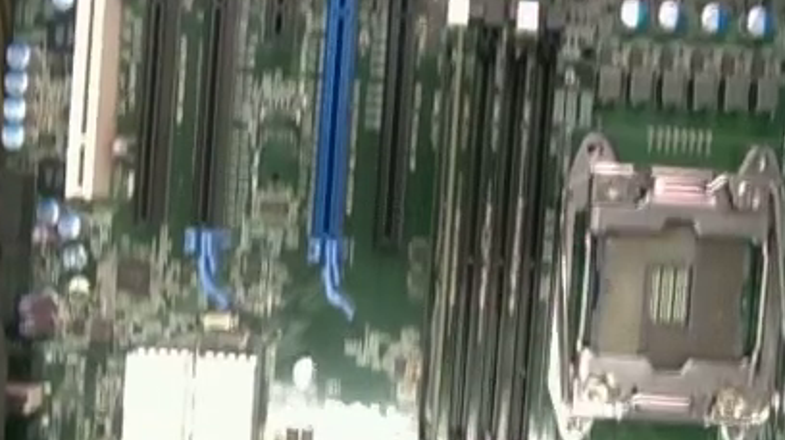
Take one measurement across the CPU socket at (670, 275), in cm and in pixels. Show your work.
Real size: about 8.6 cm
Edges: (664, 422), (676, 167)
Apparent size = sqrt((676 - 664)^2 + (422 - 167)^2) = 255 px
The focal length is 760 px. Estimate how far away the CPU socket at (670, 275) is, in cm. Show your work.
Distance from the camera = focal length * real size / apparent size = 760 * 8.6 / 255 = 25.6 cm
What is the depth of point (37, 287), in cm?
26.3
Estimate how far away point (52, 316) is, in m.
0.262
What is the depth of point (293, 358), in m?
0.260
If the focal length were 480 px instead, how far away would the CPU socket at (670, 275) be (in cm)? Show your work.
Distance from the camera = focal length * real size / apparent size = 480 * 8.6 / 255 = 16.2 cm
